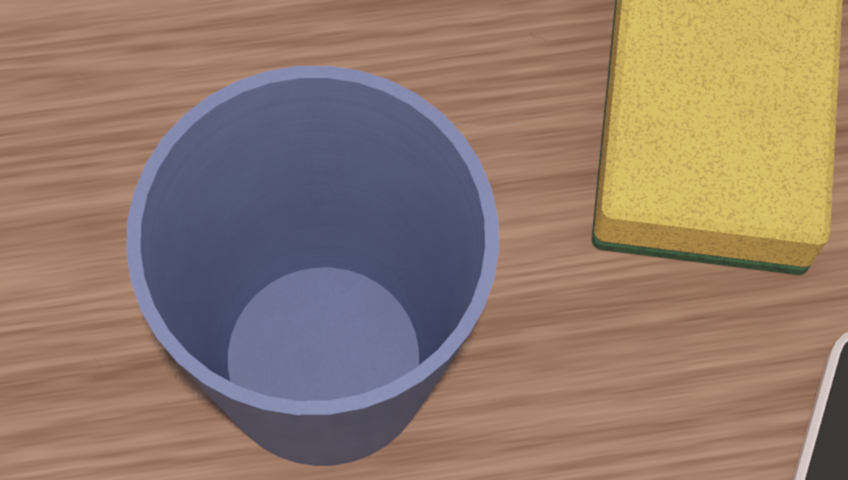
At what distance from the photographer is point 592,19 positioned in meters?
0.531

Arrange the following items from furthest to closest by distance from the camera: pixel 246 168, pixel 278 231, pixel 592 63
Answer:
1. pixel 592 63
2. pixel 278 231
3. pixel 246 168

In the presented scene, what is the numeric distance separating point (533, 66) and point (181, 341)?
6.23 inches

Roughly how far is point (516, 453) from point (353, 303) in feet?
0.192

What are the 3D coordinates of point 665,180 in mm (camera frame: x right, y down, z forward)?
(63, -15, 485)

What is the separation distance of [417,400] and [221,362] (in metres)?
0.071

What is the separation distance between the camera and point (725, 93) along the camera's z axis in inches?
19.45

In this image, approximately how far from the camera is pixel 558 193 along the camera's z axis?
51.3 cm

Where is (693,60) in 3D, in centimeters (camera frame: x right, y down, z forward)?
(7.2, -4.8, 49.7)

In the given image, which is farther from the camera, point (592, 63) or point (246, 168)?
point (592, 63)

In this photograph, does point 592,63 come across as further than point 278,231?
Yes

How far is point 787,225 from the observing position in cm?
48.2

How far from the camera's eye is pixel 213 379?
15.39 inches

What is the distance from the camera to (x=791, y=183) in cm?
48.6

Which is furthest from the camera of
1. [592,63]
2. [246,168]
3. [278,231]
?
[592,63]

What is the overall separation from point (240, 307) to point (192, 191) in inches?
2.70

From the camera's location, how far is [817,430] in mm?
483

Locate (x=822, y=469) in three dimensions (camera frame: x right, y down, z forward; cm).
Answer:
(10.2, 5.9, 47.9)

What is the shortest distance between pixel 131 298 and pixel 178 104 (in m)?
0.058

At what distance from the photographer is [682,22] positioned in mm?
501

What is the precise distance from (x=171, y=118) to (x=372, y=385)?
0.314 ft

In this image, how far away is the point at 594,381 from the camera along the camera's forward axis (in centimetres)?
49.4

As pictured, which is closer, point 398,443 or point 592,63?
point 398,443
